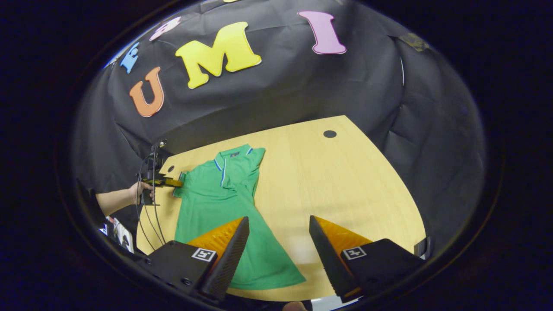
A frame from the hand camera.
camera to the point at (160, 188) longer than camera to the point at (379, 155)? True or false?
true
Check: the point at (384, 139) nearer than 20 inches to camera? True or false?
false
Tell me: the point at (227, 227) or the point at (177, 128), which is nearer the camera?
point at (227, 227)
